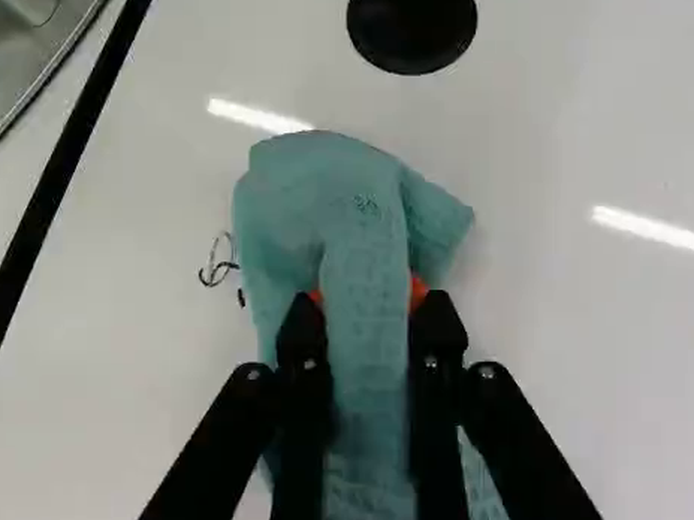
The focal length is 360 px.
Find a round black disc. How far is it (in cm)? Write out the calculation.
Pixel: (410, 12)
Opposite edges: (347, 17), (476, 17)
Size in pixels = 476 - 347 = 129 px
Physical size ≈ 8.9 cm
Distance = focal length × physical size / size in pixels = 360 × 8.9 / 129 = 24.8 cm
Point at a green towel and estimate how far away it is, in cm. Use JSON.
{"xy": [311, 239], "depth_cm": 14.4}
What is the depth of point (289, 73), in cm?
24.3
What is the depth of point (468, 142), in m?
0.228
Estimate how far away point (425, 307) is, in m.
0.142
